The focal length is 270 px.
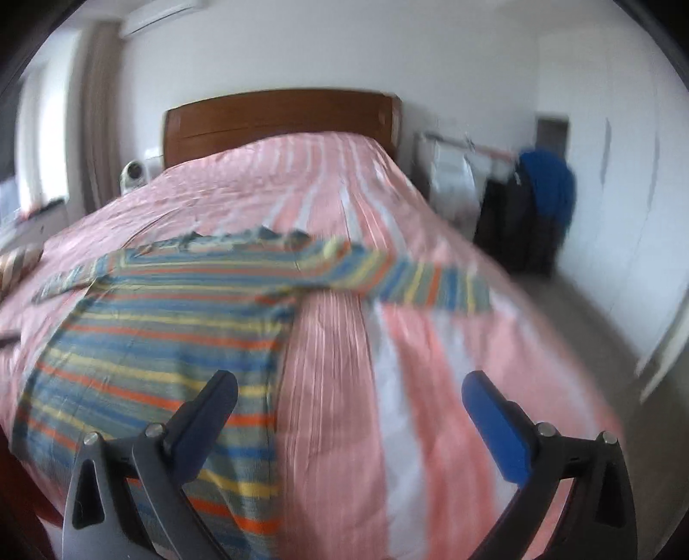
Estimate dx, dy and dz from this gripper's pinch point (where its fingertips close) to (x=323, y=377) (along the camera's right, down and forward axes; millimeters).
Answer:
(-22, 37, 99)

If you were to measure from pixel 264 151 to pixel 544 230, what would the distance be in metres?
1.902

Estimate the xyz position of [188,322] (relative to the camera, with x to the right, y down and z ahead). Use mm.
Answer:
(-180, 31, 262)

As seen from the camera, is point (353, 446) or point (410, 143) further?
point (410, 143)

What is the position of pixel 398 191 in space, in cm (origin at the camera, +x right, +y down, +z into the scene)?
(22.0, -44.4, 106.4)

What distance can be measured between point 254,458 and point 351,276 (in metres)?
0.274

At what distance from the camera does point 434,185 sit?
4.782ft

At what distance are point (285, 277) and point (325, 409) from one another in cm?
20.9

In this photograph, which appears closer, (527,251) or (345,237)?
(345,237)

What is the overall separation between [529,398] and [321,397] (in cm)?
19.8

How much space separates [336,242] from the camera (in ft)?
1.506

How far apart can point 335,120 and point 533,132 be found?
1787mm

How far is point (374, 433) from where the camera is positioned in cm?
18.5

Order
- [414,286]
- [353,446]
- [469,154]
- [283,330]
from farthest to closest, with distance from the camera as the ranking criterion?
[469,154] > [414,286] > [283,330] > [353,446]

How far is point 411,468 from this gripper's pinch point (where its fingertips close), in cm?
10.5

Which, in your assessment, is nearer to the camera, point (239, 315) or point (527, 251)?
point (239, 315)

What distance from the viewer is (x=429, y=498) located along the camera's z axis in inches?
5.44

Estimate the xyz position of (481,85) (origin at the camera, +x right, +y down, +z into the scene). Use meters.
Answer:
(1.083, -1.692, 1.424)

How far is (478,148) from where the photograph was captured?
1493mm

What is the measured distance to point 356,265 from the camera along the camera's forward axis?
0.402m

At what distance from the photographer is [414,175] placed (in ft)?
5.729

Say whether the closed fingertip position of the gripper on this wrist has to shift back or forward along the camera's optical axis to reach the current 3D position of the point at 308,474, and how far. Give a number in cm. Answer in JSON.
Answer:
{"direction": "forward", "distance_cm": 2.4}

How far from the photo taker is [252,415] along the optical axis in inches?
7.24

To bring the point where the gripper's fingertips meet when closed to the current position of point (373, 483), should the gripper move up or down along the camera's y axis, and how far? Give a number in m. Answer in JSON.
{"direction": "down", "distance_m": 0.094}

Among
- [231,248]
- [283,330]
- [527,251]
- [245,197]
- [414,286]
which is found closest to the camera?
[283,330]

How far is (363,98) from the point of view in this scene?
4.818ft

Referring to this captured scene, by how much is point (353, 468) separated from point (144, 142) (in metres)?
2.675
